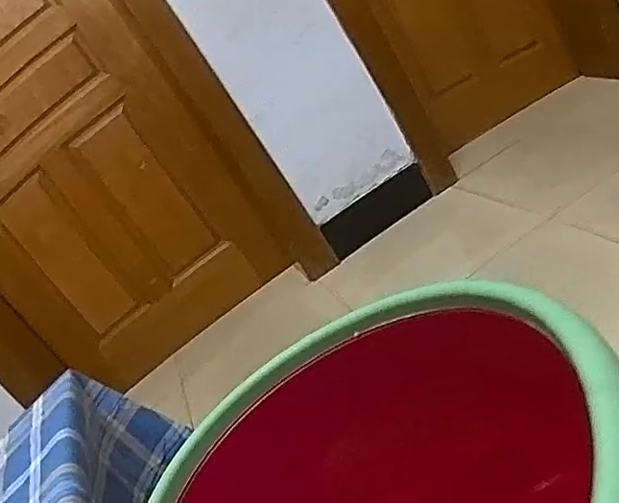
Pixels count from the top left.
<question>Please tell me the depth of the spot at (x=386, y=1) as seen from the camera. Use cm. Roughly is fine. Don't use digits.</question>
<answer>One hundred eighty centimetres.</answer>
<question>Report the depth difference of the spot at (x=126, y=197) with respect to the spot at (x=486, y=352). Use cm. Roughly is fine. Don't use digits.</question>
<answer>One hundred forty-six centimetres.</answer>
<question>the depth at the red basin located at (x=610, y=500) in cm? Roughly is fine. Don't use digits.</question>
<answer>Fourteen centimetres.</answer>
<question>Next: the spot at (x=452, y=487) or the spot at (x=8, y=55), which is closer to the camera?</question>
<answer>The spot at (x=452, y=487).</answer>
